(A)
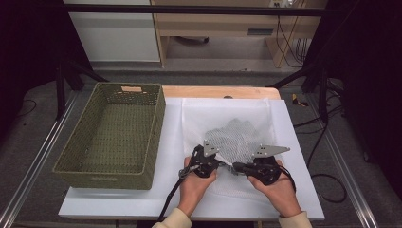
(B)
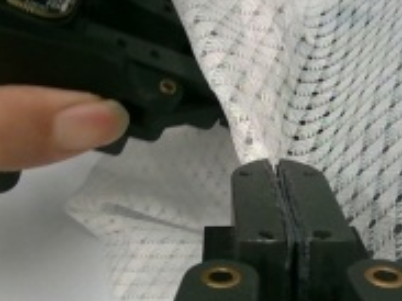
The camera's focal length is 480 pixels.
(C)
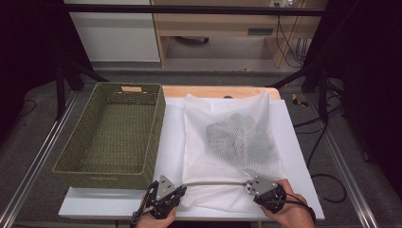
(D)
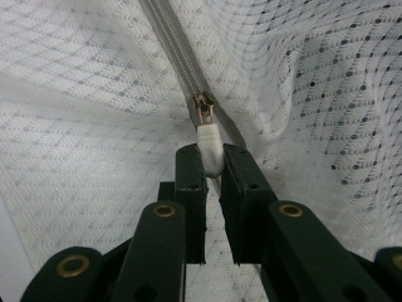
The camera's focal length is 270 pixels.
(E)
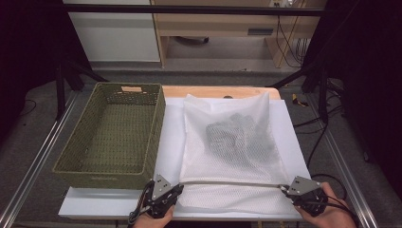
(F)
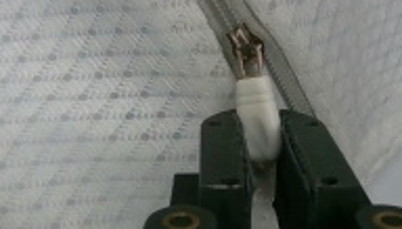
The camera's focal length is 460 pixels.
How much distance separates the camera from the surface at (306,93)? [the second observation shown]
Depth: 173 millimetres.
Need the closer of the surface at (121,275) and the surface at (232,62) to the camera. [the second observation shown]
I'd say the surface at (232,62).
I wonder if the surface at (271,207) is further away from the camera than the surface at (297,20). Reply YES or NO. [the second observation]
NO
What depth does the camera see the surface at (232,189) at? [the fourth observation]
Close to 86 millimetres.
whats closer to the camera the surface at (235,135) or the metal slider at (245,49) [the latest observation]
The surface at (235,135), I think.
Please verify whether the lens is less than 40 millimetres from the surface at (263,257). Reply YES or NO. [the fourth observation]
NO
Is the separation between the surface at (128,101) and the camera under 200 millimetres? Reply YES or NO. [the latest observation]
YES
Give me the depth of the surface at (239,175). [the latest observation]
I'd estimate 80 millimetres.
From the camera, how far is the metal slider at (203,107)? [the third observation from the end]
120 millimetres, roughly.
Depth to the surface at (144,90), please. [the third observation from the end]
Its depth is about 132 millimetres.
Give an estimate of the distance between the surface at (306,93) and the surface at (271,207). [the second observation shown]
About 92 millimetres apart.
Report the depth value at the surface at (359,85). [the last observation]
Depth: 158 millimetres.
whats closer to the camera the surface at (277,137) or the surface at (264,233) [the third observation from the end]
Looks like the surface at (264,233).
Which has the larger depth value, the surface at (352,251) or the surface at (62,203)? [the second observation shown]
That's the surface at (62,203).
